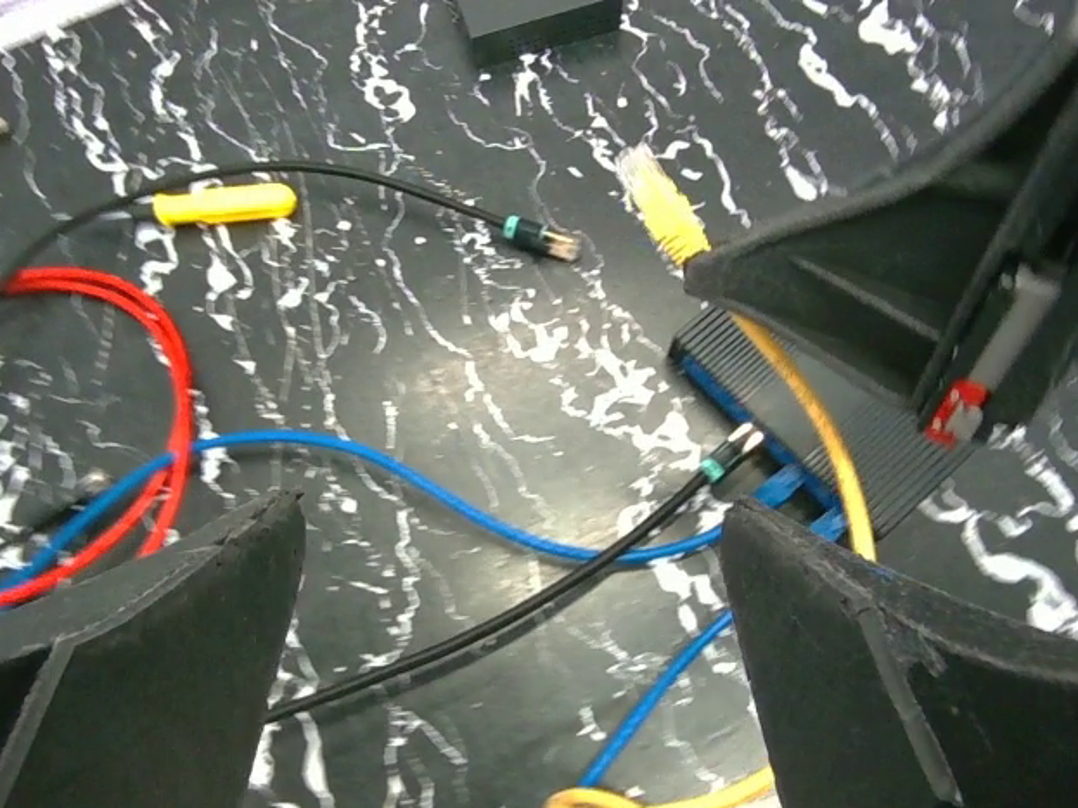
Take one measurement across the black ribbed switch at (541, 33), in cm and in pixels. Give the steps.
True span ≈ 9.3 cm
Edge pixels: (466, 33), (606, 33)
Span in pixels = 606 - 466 = 140 px
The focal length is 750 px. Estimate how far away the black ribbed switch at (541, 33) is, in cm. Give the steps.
Depth = focal length * true span / span in pixels = 750 * 9.3 / 140 = 49.8 cm
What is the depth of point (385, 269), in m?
0.440
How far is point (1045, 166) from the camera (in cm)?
16.0
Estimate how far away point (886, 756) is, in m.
0.083
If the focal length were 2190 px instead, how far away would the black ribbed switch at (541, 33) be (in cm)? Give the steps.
Depth = focal length * true span / span in pixels = 2190 * 9.3 / 140 = 145.5 cm
